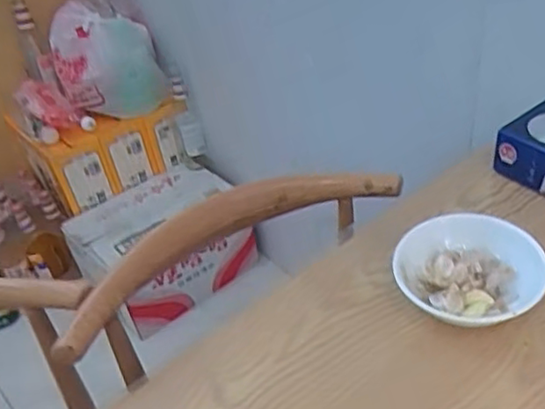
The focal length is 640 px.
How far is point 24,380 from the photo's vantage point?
1578 mm

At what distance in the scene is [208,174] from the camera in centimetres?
166.5

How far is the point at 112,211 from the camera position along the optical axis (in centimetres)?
155.7

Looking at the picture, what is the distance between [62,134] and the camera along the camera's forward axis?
1.50 metres

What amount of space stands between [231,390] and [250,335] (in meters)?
0.06

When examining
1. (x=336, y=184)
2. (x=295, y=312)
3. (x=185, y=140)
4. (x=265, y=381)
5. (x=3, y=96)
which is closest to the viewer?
(x=265, y=381)

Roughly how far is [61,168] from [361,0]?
77.3 centimetres

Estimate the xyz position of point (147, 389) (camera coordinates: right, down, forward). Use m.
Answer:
(-0.119, 0.176, 0.623)

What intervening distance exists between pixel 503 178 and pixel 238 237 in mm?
886

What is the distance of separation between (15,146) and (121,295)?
0.90 metres

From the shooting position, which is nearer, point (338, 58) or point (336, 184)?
point (336, 184)

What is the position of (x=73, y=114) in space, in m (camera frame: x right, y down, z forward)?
(-0.447, -0.202, 1.515)

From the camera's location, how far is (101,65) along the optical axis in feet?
4.68

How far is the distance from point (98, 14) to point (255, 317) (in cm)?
96.2

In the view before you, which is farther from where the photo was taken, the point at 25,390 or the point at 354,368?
the point at 25,390

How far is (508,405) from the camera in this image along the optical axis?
54.2cm

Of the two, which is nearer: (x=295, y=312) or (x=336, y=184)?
(x=295, y=312)

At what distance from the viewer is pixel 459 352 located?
595mm

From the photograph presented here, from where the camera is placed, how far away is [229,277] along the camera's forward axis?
1.65 metres

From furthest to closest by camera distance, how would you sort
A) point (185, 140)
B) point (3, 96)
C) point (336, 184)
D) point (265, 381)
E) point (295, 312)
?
point (185, 140) → point (3, 96) → point (336, 184) → point (295, 312) → point (265, 381)

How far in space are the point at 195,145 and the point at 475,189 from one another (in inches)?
39.89

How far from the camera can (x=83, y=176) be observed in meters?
1.51

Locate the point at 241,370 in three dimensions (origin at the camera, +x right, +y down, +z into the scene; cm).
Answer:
(-2.9, 15.7, 61.1)
